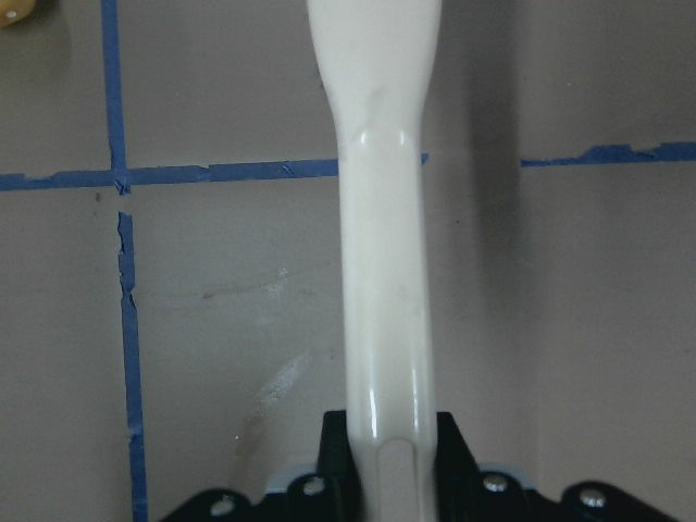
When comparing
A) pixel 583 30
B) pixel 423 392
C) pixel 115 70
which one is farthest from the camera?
pixel 115 70

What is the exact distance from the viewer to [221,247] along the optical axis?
30.4cm

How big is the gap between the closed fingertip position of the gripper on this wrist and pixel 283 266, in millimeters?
160

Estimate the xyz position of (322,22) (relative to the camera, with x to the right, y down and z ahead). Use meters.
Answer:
(-0.007, -0.063, 0.134)

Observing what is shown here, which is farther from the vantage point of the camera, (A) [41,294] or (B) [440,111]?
(A) [41,294]

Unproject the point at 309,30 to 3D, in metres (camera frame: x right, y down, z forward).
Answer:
(-0.024, -0.133, 0.293)

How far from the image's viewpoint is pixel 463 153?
288 millimetres

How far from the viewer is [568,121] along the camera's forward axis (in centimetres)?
28.2

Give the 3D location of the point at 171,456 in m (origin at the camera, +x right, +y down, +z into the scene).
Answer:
(-0.111, 0.122, 0.315)

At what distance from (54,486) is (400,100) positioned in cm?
33.6

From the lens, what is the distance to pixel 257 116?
298mm

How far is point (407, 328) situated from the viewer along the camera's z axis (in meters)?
0.126

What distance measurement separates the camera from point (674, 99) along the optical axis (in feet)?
0.908

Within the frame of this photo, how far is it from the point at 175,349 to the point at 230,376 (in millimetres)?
38

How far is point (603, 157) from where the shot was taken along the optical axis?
282mm

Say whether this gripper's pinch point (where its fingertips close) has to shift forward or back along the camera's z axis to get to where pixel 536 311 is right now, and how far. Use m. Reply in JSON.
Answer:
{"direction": "forward", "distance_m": 0.130}

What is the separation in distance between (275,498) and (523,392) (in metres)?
0.217

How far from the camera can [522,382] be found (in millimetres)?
293

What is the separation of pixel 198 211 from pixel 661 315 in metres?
0.274

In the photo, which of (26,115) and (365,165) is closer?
(365,165)

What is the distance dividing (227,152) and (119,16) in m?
0.105

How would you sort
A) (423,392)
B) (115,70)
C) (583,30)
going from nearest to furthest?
1. (423,392)
2. (583,30)
3. (115,70)

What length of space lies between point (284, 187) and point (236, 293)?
0.070 metres

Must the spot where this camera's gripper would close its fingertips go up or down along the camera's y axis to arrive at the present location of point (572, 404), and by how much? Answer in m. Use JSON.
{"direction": "down", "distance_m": 0.025}

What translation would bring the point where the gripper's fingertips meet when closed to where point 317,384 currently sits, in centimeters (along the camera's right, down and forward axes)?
(-3.2, 1.6, 14.4)

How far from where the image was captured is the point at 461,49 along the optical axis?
0.935 feet

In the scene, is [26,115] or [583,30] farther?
[26,115]
